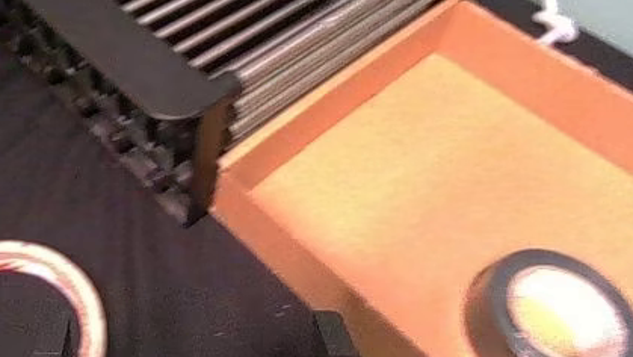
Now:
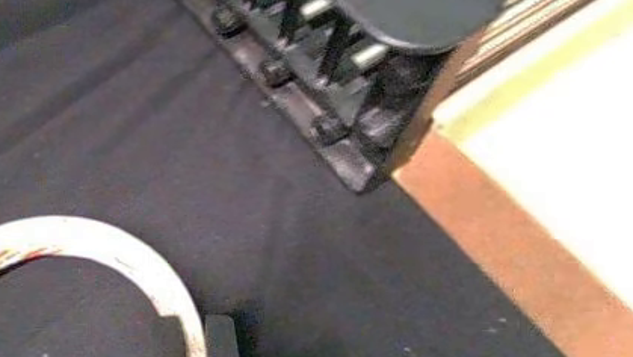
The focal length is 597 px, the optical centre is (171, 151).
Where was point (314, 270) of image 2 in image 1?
[152, 284]
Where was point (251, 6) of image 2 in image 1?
[99, 94]
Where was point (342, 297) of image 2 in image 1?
[171, 302]
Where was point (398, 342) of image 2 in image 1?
[212, 330]
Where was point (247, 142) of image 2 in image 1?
[101, 196]
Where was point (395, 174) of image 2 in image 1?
[211, 210]
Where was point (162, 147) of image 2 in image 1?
[36, 204]
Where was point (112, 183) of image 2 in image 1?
out of view
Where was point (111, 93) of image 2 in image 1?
out of view
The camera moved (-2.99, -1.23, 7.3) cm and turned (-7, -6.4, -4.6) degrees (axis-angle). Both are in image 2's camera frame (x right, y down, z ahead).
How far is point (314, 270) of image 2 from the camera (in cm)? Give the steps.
In image 1: (152, 284)
Lens distortion: small
With the camera's turn undone = (152, 284) rotated by (7, 6.4, 4.6) degrees = (211, 210)
Parallax in x = 211 − 314 = -103 px
Pixels from centre = 211 − 171 = 40 px
Depth = (focal length × move right − pixels from centre × move ahead) ÷ parallax = (597 × (-2.99) − 40 × 7.3) ÷ (-103) = (-1785.03 − 292) ÷ (-103) = -2077.03 ÷ (-103) = 20.2 cm
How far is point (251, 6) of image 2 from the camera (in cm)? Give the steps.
In image 1: (99, 94)
Lens distortion: small
With the camera's turn undone = (99, 94) rotated by (7, 6.4, 4.6) degrees = (173, 17)
Parallax in x = 173 − 251 = -78 px
Pixels from centre = 173 − 171 = 2 px
Depth = (focal length × move right − pixels from centre × move ahead) ÷ parallax = (597 × (-2.99) − 2 × 7.3) ÷ (-78) = (-1785.03 − 14.6) ÷ (-78) = -1799.63 ÷ (-78) = 23.1 cm
